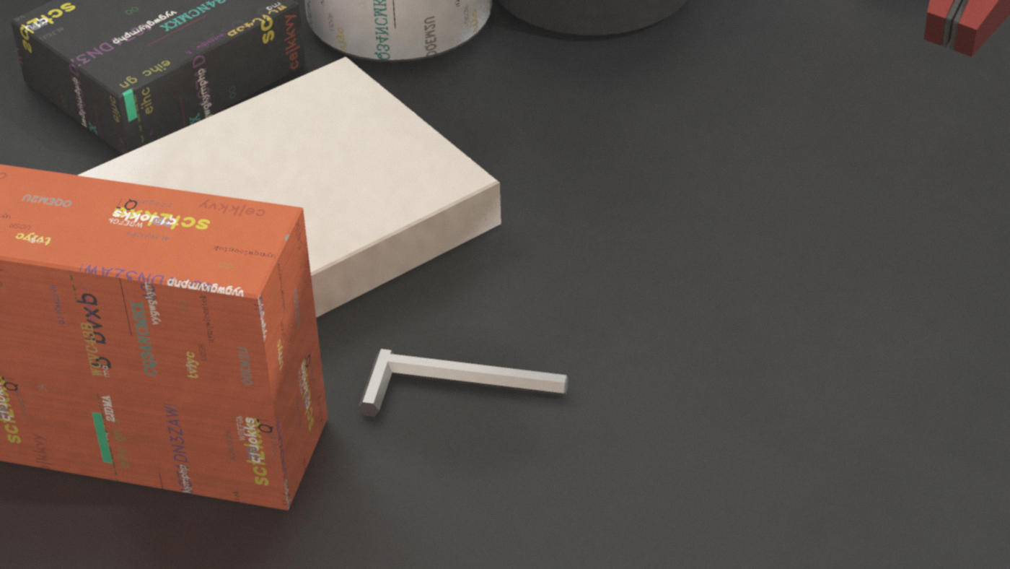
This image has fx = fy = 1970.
The distance separating the surface at column 62, row 214 and the hex key at column 454, row 375 is roughly 13.8 cm.
Ranking the surface at column 62, row 214 and the surface at column 258, row 99 by depth, the farther comes out as the surface at column 258, row 99.
The distance from the camera to the surface at column 232, row 428 is 57.7 cm.
The hex key at column 454, row 375 is at a depth of 63.3 cm.
The camera is separated from the surface at column 211, row 55 by 72.9 cm.
The estimated depth of the surface at column 420, row 161 from the camera is 69.0 cm.
